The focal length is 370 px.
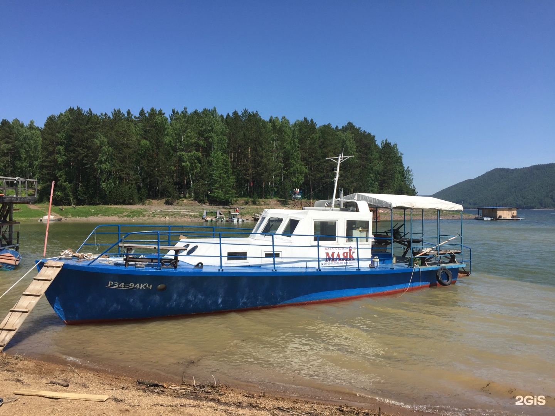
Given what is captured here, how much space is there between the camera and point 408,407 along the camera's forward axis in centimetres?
592

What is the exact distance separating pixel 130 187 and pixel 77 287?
51922mm

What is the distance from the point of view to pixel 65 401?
5.23 metres

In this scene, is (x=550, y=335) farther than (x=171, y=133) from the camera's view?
No

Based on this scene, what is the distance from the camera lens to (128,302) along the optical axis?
8.97 m

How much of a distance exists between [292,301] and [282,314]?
0.67 metres

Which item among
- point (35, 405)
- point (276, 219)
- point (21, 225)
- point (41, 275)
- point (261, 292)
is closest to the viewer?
point (35, 405)

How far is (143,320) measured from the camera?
927 cm

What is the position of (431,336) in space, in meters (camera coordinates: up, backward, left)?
(-3.20, -9.23, -3.86)

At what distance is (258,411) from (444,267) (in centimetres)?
1066

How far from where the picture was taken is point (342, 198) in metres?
13.4

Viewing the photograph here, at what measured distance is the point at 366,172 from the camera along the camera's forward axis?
78562 millimetres

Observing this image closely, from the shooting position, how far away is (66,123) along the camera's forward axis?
63062 mm

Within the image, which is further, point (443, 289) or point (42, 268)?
point (443, 289)

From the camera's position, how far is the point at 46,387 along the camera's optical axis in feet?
18.8

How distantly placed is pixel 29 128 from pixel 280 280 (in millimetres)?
83281

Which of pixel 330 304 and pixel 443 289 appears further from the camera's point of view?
pixel 443 289

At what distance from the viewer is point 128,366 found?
23.1ft

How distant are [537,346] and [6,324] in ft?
38.8

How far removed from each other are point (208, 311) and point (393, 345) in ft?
15.4

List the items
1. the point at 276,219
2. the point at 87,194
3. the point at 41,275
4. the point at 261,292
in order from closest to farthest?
the point at 41,275 → the point at 261,292 → the point at 276,219 → the point at 87,194

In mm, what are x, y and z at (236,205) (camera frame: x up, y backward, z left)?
(414, -60906, 6840)

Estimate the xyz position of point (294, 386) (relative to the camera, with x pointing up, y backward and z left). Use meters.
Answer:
(-3.11, -6.45, -0.29)
